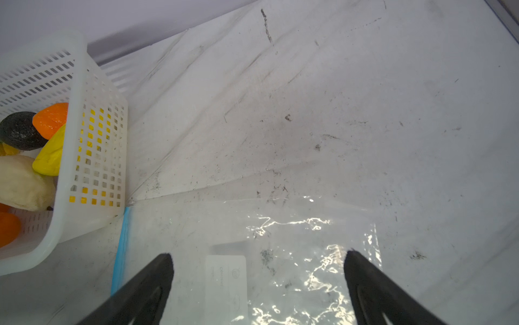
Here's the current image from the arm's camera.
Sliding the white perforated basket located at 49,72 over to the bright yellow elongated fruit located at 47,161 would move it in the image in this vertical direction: down.
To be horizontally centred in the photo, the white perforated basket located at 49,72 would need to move right.
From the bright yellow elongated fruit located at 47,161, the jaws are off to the right as seen in the photo.
